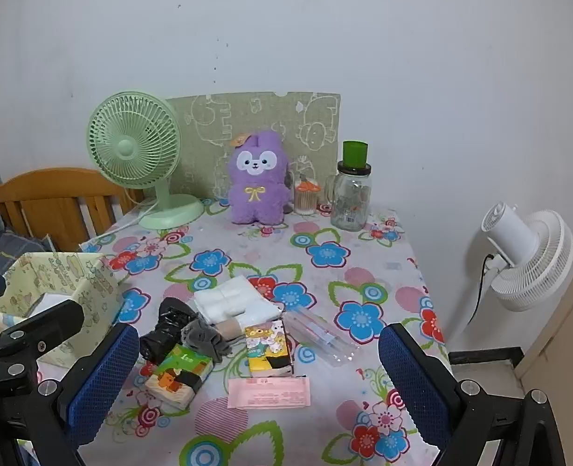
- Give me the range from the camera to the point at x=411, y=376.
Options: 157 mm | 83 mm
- 83 mm
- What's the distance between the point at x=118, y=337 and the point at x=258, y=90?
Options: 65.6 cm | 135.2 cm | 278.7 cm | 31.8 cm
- 65.6 cm
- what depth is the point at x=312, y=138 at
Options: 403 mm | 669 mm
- 669 mm
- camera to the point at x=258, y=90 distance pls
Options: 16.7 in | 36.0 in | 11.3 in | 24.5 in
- 24.5 in
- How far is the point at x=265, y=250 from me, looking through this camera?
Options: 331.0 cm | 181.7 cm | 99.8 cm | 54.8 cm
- 54.8 cm
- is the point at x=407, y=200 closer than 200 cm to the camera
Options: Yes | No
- Yes
